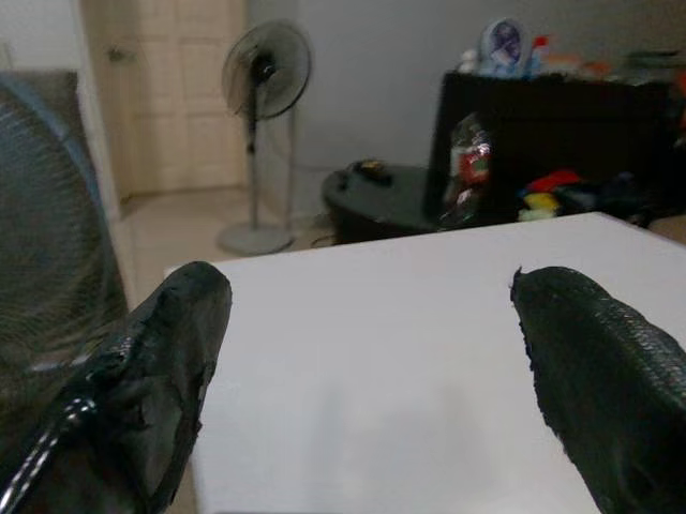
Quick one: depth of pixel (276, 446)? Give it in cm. It's 28 centimeters away.
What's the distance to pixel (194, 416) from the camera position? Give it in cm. It's about 8 centimeters away.
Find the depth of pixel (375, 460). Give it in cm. About 27 centimeters from the camera.
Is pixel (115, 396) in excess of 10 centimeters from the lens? no
